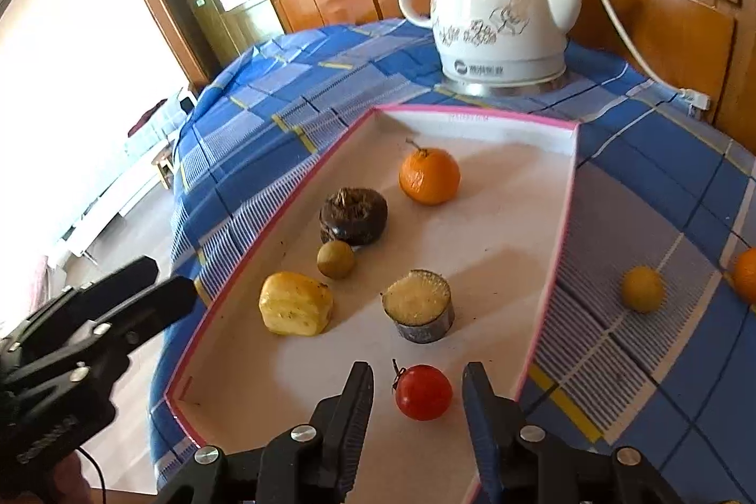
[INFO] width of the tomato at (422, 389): 1.0 in
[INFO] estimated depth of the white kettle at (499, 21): 9.0 in
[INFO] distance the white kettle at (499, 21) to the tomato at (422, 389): 12.4 in
